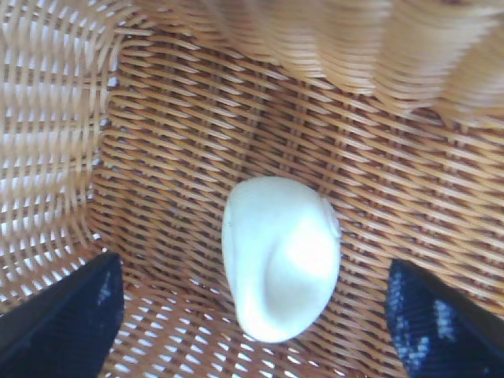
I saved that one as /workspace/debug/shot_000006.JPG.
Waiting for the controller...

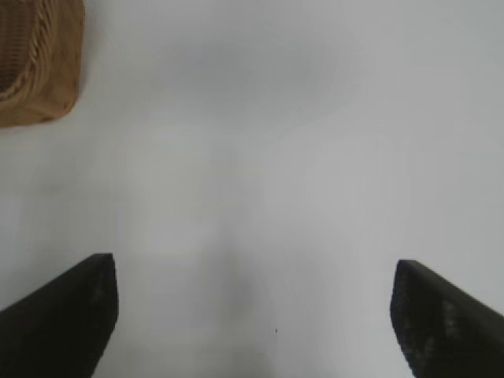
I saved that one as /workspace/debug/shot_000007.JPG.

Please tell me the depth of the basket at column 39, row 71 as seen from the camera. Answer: 28.7 cm or so.
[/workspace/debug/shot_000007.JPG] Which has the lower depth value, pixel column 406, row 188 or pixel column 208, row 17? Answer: Should be pixel column 406, row 188.
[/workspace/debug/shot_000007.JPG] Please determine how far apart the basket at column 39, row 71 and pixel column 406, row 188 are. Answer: It's about 28.7 cm.
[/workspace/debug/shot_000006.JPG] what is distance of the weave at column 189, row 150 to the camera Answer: 19.8 cm from the camera.
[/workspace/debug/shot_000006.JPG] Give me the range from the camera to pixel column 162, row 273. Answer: Pixel column 162, row 273 sits about 21.1 cm away.
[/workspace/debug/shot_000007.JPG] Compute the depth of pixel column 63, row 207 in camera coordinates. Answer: About 33.4 cm from the camera.
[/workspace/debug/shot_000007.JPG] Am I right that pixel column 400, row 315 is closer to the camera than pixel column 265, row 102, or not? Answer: yes
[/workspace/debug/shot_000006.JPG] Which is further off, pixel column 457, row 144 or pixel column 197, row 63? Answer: I think pixel column 197, row 63.
